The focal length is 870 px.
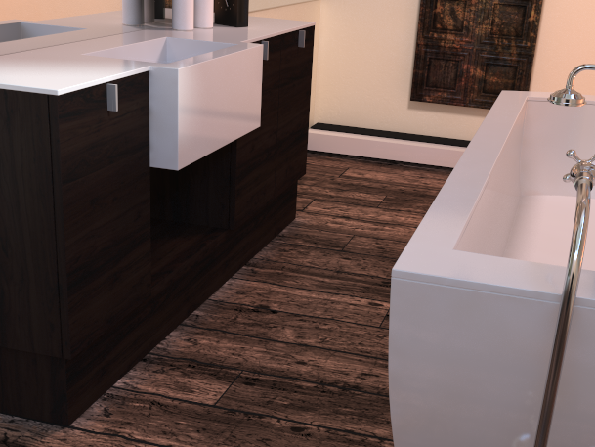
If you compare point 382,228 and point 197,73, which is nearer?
point 197,73

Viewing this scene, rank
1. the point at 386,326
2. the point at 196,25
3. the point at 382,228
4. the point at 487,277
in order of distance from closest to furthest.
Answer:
the point at 487,277 < the point at 386,326 < the point at 196,25 < the point at 382,228

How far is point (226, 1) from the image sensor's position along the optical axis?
316 centimetres

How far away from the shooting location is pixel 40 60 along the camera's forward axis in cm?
221

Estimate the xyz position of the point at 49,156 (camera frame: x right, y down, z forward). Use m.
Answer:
(-0.53, -0.15, 1.92)

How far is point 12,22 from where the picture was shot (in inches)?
89.5

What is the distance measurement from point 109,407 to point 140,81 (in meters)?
0.84

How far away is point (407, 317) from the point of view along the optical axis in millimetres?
1545

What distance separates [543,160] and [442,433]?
73.2 inches

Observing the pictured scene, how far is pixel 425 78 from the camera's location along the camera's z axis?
476cm

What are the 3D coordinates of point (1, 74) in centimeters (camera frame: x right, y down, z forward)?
(-66, -33, 199)

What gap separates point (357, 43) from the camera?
4.89 meters

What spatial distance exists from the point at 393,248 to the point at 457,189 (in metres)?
1.52

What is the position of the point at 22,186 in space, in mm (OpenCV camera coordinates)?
(-603, -82, 1965)

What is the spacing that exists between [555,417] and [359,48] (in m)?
3.58

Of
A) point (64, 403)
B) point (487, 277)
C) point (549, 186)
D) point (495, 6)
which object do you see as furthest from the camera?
point (495, 6)

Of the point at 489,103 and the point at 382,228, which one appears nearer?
the point at 382,228

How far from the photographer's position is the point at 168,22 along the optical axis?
3.10 m

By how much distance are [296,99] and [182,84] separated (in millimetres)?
1257

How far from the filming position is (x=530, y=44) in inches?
179

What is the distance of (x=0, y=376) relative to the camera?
2213 millimetres

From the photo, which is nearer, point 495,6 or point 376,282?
point 376,282

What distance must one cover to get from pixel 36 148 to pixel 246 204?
1244mm
